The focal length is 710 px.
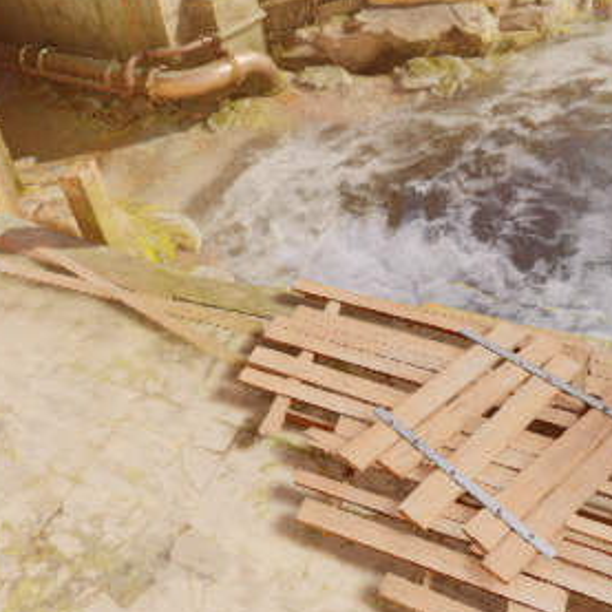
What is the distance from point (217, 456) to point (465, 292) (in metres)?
5.45

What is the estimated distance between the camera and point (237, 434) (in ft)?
22.5

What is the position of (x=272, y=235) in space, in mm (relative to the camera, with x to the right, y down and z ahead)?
(-625, -1169, 11870)

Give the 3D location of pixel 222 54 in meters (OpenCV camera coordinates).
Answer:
(-1.74, -4.95, 13.98)

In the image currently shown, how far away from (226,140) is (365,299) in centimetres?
729

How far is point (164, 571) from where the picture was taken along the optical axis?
225 inches

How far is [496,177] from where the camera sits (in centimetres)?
1290

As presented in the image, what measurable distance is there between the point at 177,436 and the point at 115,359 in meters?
1.31

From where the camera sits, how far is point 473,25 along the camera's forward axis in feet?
50.2

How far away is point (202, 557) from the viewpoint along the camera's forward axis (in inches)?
230

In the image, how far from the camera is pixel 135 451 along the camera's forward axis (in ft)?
21.7

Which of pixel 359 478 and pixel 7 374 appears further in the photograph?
pixel 7 374

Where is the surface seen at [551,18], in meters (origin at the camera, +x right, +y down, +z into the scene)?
(5.03, -6.04, 15.90)

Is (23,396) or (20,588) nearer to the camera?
(20,588)

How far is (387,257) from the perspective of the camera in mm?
11568

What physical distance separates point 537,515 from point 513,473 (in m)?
0.46

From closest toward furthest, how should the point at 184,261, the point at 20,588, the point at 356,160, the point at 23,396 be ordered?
the point at 20,588, the point at 23,396, the point at 184,261, the point at 356,160

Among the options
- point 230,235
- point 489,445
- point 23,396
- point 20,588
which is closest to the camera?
point 20,588

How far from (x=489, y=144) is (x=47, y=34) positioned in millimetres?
10859

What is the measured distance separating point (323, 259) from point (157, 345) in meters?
4.17

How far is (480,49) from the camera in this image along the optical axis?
15474 mm

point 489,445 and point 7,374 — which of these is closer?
point 489,445

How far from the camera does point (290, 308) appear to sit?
26.7 feet
